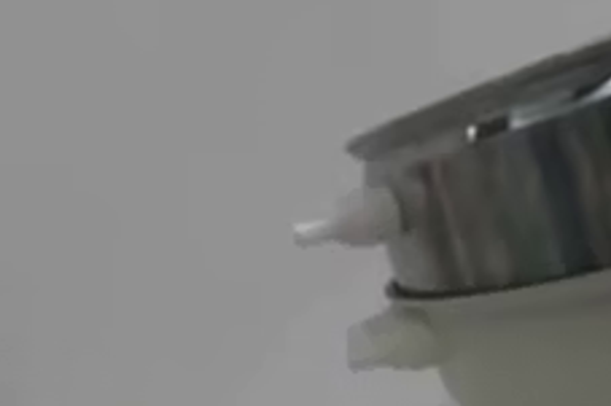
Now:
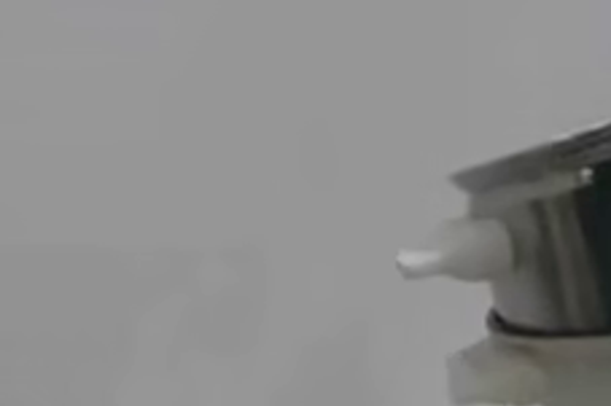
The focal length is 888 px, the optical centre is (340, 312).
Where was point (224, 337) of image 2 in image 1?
[146, 316]
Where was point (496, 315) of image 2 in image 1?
[395, 284]
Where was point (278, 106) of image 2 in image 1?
[198, 83]
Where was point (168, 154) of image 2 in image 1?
[86, 132]
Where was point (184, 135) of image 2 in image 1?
[103, 113]
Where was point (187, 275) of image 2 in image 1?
[107, 254]
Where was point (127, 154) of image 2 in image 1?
[45, 131]
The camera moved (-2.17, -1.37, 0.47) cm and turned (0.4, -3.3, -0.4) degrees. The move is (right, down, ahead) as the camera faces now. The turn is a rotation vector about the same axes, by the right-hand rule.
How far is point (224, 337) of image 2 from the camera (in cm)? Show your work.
In image 1: (146, 316)
Lens distortion: small
With the camera's turn undone = (146, 316) rotated by (-0.4, 3.3, 0.4) degrees = (199, 321)
Disparity in x = 199 - 224 = -25 px
Pixels from centre = 199 - 340 = -141 px
Depth = (focal length × move right - pixels from centre × move ahead) / disparity = (888 × (-2.17) - (-141) × 0.47) / (-25) = (-1926.96 - (-66.27)) / (-25) = -1860.69 / (-25) = 74.4 cm
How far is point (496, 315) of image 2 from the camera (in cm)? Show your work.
In image 1: (395, 284)
Lens distortion: small
With the camera's turn undone = (395, 284) rotated by (-0.4, 3.3, 0.4) degrees = (447, 291)
Disparity in x = 447 - 496 = -49 px
Pixels from centre = 447 - 340 = 107 px
Depth = (focal length × move right - pixels from centre × move ahead) / disparity = (888 × (-2.17) - 107 × 0.47) / (-49) = (-1926.96 - 50.29) / (-49) = -1977.25 / (-49) = 40.4 cm
